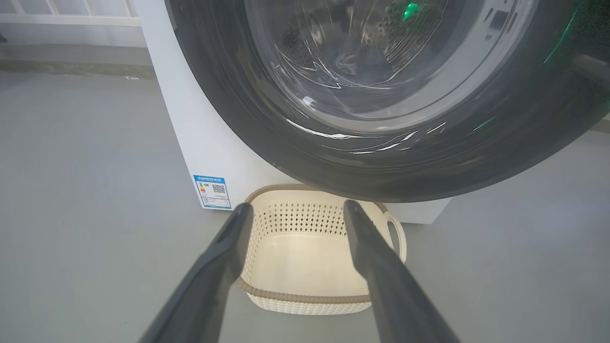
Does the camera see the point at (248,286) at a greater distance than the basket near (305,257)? no
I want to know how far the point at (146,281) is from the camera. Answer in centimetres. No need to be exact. 45 centimetres
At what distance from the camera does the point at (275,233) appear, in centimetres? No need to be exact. 54 centimetres
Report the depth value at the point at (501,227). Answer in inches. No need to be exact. 24 inches
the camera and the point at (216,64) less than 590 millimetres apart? yes
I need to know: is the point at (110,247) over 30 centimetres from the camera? yes
